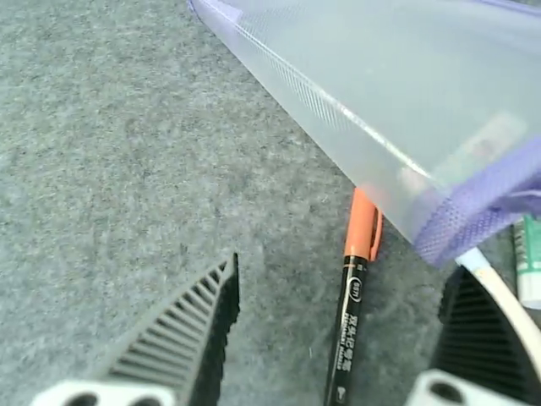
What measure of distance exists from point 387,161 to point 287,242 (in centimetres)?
7.4

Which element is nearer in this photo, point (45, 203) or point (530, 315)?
point (530, 315)

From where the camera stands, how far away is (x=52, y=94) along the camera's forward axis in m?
0.242

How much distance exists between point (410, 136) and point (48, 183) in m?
0.208

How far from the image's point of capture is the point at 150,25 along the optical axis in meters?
0.264

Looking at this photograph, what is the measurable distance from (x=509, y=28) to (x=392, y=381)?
0.237 meters

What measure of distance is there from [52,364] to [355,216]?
0.159m

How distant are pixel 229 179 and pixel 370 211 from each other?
0.078 meters

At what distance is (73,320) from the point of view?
18.5cm

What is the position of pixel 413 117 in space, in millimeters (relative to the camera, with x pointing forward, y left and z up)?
(227, -86, 51)

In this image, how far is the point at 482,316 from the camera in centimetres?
9.9

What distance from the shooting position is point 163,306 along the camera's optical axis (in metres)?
0.101

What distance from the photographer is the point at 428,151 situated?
21.7 centimetres

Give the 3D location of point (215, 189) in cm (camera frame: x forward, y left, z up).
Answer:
(21.2, 3.0, 0.8)

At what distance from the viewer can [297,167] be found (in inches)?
8.50

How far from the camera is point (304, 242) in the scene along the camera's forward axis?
0.648 ft

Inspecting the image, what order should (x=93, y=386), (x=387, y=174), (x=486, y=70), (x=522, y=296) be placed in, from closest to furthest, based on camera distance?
(x=93, y=386) < (x=522, y=296) < (x=387, y=174) < (x=486, y=70)

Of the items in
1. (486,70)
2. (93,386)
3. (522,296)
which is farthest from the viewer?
(486,70)

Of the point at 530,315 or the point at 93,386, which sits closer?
the point at 93,386

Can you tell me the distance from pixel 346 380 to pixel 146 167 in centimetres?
15.1

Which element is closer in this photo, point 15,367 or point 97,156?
point 15,367

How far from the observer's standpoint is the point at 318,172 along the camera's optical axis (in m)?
0.214

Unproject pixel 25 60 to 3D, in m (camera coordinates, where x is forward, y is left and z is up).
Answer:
(0.255, 0.162, 0.095)
